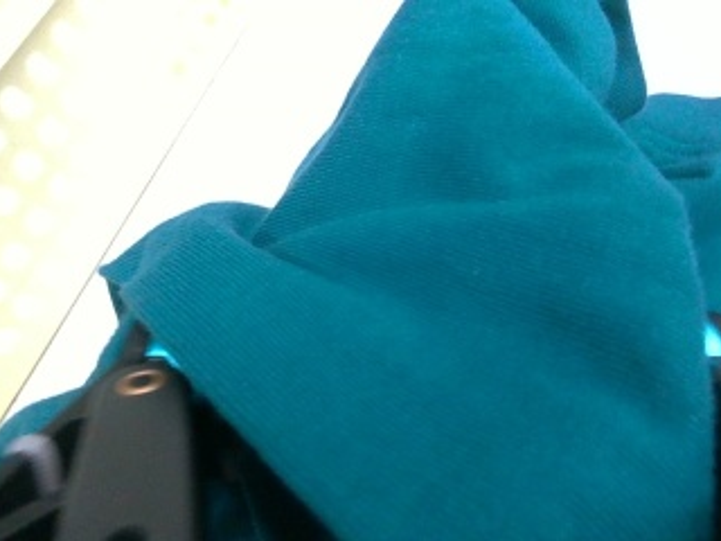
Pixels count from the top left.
Range to the surface at (75, 262)? [cm] Digits only. -> 20.6
Range to the surface at (129, 197)? [cm] Digits only. -> 22.2
Range to the surface at (670, 476)? [cm] Digits only. -> 6.1
Range to the surface at (239, 113)? [cm] Digits only. -> 23.6
Range to the surface at (695, 440)? [cm] Digits only. -> 6.4
Range to the surface at (330, 89)? [cm] Digits only. -> 23.1
50cm — is the surface at (321, 118) closer than that to the camera? (yes/no) -> Yes.
